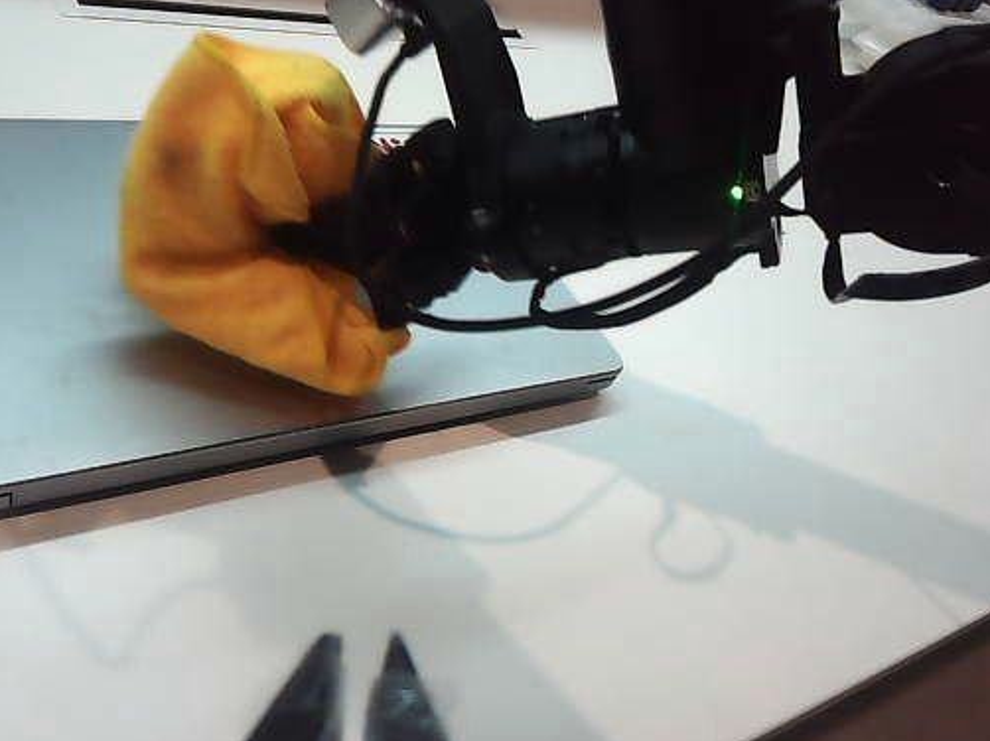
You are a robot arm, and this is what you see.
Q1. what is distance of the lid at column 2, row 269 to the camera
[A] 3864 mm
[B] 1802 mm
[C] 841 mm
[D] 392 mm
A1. D

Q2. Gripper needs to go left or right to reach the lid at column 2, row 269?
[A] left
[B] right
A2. A

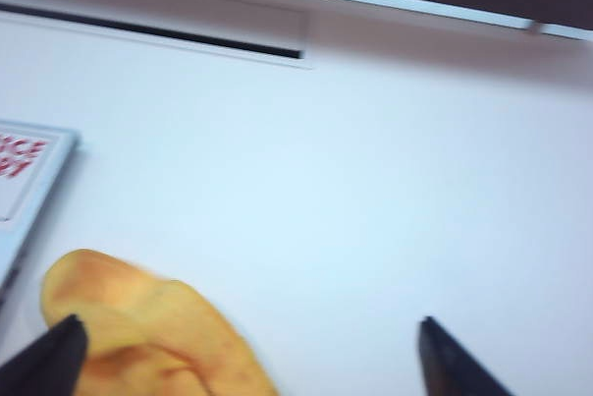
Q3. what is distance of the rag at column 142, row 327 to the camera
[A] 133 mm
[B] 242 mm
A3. B

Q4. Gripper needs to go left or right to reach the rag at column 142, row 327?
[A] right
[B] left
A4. B

